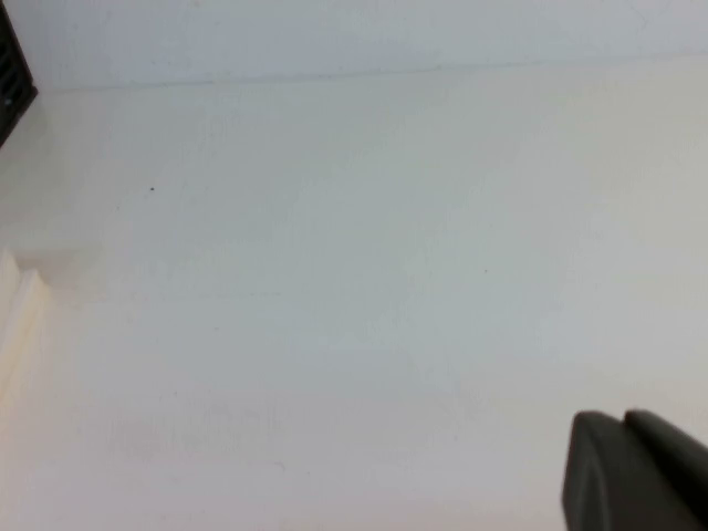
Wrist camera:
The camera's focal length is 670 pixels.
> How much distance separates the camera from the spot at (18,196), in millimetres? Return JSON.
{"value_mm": 449}
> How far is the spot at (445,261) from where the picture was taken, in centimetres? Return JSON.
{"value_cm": 37.1}
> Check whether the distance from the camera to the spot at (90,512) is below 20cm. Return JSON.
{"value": false}
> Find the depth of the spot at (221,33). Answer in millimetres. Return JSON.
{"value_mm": 512}
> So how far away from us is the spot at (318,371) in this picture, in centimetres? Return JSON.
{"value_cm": 32.0}
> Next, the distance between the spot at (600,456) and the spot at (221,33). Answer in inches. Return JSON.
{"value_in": 19.1}
